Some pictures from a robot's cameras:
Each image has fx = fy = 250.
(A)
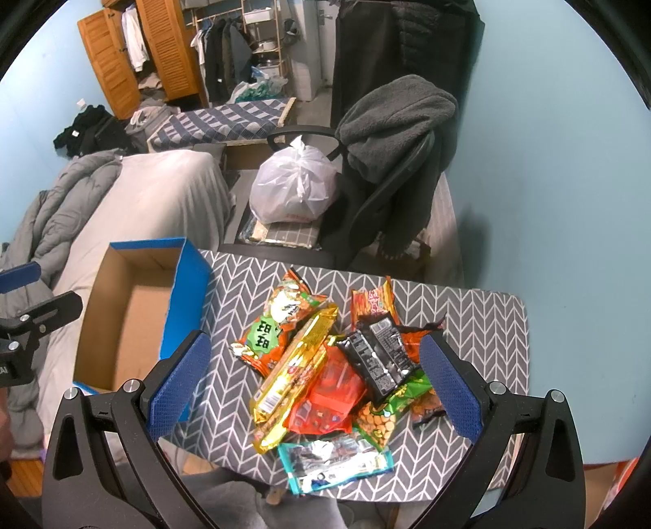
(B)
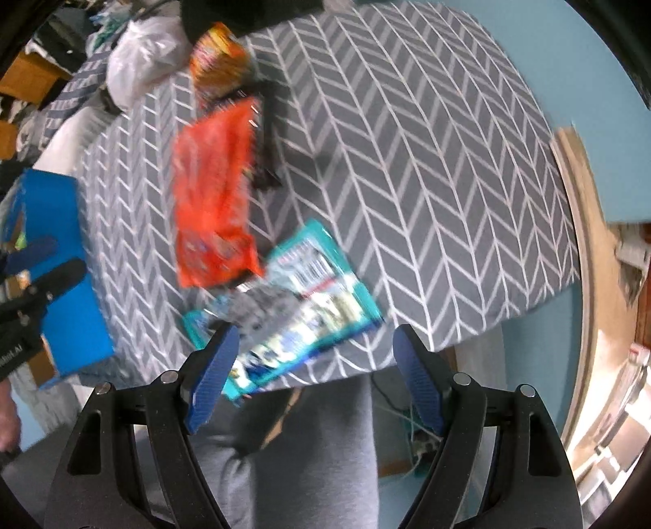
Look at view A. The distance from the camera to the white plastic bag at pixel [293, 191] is 69cm.
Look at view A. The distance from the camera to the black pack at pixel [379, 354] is 31cm.
